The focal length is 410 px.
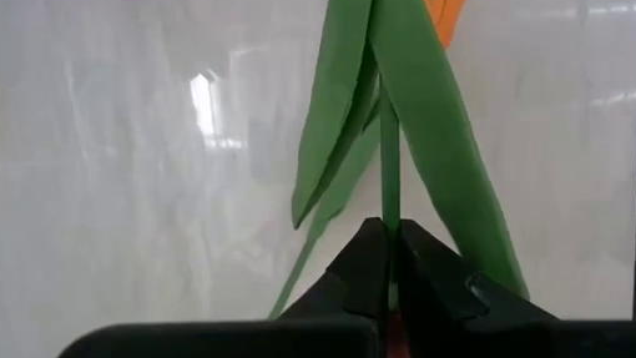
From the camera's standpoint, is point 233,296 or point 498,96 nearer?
point 498,96

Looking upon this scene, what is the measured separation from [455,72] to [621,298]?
0.550 ft

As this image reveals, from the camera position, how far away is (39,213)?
0.707ft

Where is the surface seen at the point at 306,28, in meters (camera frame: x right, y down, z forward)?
(-0.005, -0.073, 0.195)

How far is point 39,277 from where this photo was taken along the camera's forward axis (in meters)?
0.223

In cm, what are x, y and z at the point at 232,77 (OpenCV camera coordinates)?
(-4.1, -4.9, 20.1)

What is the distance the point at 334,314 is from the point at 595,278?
22.8 cm

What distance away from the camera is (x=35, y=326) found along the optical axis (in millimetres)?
228

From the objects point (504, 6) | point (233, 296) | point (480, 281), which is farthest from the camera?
point (233, 296)

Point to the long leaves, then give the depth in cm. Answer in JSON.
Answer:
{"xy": [432, 104], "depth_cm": 9.4}

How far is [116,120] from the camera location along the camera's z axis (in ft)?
0.674

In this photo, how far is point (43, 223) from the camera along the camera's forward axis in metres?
0.217

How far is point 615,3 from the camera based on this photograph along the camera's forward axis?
0.622 feet

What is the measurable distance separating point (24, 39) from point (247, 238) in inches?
5.52

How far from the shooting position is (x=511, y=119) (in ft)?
0.664

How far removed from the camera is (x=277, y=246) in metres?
0.218

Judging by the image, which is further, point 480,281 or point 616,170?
point 616,170

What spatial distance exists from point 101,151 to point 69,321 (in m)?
0.095
